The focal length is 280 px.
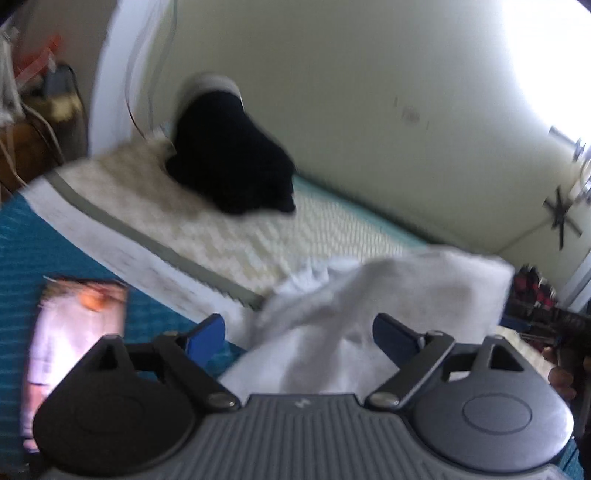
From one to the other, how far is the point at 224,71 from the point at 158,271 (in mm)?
396

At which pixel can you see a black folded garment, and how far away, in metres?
(233,163), 0.279 metres

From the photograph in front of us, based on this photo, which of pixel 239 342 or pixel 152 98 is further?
pixel 152 98

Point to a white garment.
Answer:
(388, 295)

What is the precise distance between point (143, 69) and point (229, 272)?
462mm

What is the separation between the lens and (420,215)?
51.5cm

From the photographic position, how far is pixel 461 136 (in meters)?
0.415

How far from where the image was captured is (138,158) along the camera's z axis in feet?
1.035

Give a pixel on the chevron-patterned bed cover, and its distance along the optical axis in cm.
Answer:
(236, 240), 27.7 cm

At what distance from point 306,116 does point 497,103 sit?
14.41 inches

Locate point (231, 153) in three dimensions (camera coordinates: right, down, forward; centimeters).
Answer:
(-7.9, -11.4, 27.7)

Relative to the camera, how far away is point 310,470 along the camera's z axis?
1.61 inches

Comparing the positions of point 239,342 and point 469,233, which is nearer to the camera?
point 239,342

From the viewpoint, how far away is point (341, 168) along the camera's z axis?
0.482 meters

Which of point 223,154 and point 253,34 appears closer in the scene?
point 223,154

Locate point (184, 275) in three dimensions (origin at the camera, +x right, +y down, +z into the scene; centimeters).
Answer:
(-10.1, 1.4, 21.7)

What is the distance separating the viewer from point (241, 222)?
0.994 feet

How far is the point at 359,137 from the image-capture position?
44.7 cm

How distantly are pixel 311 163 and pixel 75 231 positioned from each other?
0.398 metres

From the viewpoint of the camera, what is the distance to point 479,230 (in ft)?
1.687
